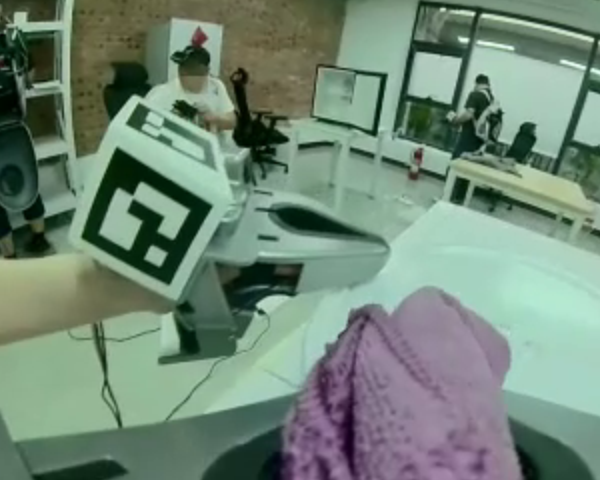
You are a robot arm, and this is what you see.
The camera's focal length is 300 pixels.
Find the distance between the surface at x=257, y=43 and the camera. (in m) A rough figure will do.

About 3.5 m

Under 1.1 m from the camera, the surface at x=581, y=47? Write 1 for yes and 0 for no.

0

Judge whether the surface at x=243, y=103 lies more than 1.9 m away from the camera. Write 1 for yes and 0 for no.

1

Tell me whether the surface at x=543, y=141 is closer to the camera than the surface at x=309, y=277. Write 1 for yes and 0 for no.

0

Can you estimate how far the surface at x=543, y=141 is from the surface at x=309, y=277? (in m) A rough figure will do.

About 4.6 m

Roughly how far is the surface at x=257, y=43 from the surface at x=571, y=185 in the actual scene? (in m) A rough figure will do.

About 3.9 m

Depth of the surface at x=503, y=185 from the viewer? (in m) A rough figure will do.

About 1.6 m

